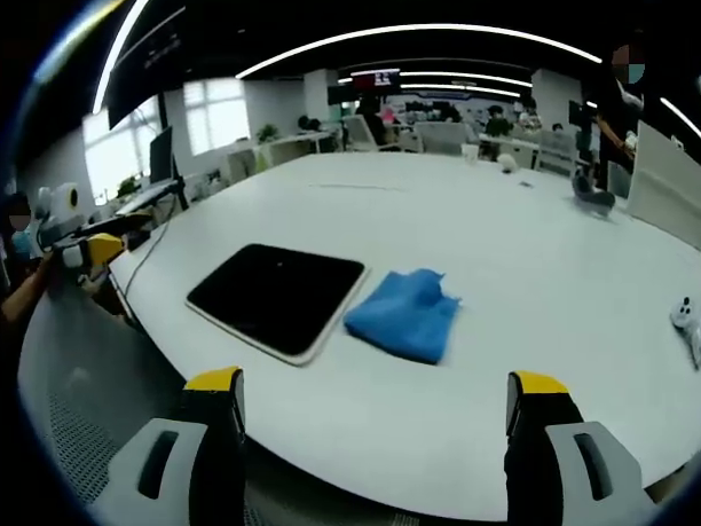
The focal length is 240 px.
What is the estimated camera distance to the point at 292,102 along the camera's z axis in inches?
211.75

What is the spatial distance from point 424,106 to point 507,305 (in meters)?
5.911

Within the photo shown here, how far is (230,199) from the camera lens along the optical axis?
72.1cm

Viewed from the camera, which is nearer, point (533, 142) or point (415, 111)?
point (533, 142)

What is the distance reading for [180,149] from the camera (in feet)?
11.506

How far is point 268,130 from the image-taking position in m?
3.849

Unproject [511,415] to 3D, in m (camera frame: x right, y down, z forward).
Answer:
(0.066, 0.064, 0.069)

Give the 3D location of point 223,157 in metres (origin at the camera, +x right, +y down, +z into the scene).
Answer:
(-2.481, -2.037, 3.924)

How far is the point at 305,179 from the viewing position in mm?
795

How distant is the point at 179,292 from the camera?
316 millimetres

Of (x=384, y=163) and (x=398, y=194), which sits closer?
(x=398, y=194)

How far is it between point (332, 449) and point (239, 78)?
641.3 centimetres

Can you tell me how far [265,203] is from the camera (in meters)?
0.614

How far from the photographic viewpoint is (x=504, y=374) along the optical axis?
16.3cm

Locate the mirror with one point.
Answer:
(277, 299)

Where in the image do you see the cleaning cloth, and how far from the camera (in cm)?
(403, 316), 21.1 cm

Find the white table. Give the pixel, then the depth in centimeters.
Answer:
(521, 271), 27.1 centimeters

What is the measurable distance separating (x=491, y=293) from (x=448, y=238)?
13.4cm

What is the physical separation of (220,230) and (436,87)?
6.134 meters

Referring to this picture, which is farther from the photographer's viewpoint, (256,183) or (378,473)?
(256,183)
